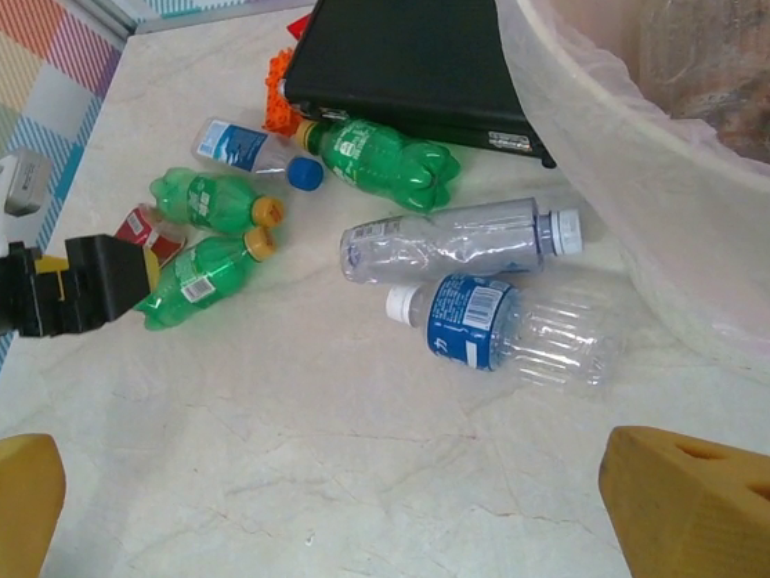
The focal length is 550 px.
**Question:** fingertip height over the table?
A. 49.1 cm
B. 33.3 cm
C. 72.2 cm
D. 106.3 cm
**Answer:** B. 33.3 cm

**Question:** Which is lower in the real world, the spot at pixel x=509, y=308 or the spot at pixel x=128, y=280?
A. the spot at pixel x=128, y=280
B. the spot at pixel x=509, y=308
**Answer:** B. the spot at pixel x=509, y=308

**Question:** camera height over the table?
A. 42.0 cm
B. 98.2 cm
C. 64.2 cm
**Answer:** A. 42.0 cm

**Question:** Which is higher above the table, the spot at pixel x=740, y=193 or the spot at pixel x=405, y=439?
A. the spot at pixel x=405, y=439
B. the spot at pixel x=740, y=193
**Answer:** B. the spot at pixel x=740, y=193

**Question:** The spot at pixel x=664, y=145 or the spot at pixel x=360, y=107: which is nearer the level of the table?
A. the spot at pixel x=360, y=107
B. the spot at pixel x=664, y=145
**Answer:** A. the spot at pixel x=360, y=107

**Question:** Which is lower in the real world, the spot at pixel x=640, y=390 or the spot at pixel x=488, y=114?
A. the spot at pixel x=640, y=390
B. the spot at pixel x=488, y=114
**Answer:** A. the spot at pixel x=640, y=390

